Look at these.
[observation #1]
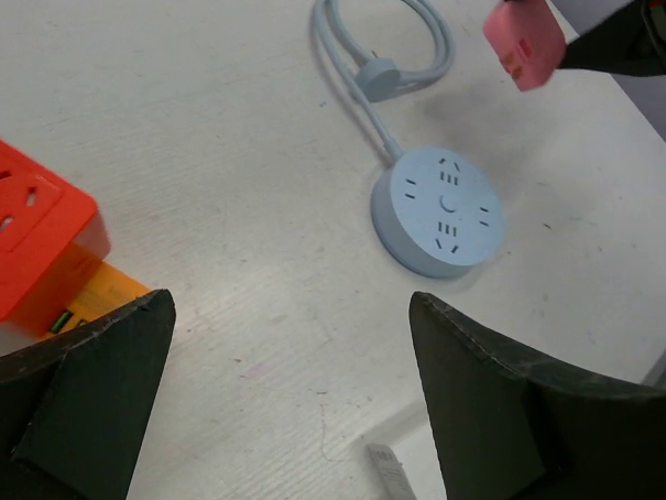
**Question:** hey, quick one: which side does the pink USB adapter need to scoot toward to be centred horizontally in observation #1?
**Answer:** left

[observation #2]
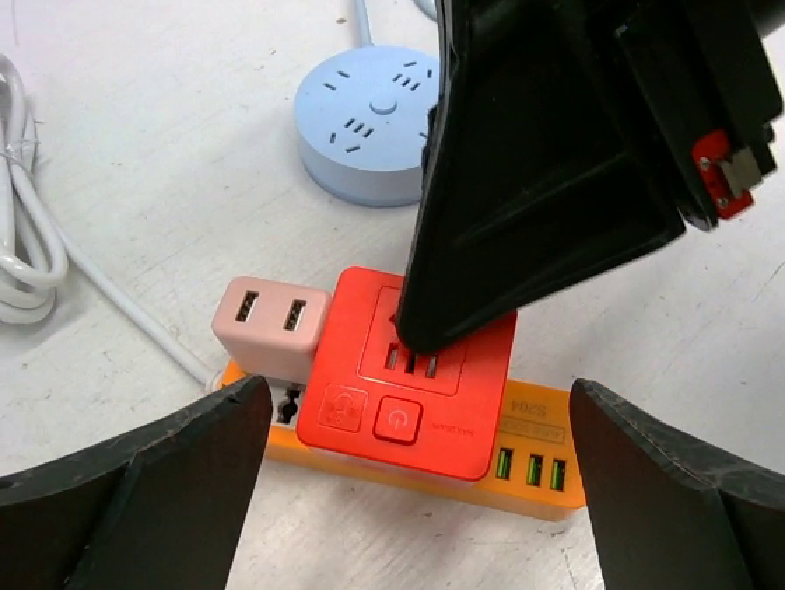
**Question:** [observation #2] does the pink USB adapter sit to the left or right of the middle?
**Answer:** left

